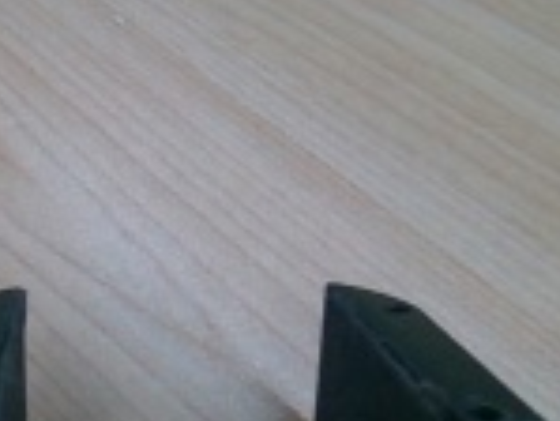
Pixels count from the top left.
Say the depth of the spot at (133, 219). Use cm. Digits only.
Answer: 12.7
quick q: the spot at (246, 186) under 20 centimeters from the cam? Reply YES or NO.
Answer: YES
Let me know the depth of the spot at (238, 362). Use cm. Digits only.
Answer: 11.5
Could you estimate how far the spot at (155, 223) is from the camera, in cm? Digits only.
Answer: 12.8
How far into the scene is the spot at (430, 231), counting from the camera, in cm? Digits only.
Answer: 13.5
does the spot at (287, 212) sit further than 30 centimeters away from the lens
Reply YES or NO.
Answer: NO
